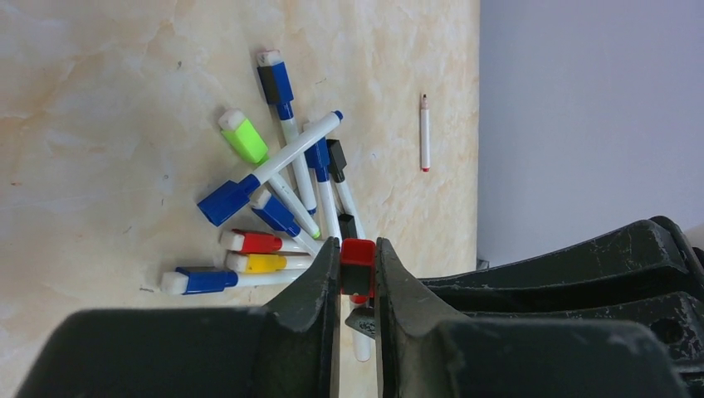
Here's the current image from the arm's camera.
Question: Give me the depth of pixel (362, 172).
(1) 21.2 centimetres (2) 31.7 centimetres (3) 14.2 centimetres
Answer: 2

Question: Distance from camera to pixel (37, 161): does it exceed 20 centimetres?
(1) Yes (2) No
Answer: 2

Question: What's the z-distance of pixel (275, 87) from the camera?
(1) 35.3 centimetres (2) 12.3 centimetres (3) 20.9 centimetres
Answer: 3

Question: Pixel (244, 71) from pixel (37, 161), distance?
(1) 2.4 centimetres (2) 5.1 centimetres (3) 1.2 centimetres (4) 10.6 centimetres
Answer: 4

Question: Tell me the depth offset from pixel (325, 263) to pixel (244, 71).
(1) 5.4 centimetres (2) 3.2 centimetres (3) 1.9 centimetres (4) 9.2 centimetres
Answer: 4

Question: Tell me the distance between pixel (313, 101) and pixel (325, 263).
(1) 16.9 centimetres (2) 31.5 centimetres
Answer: 1

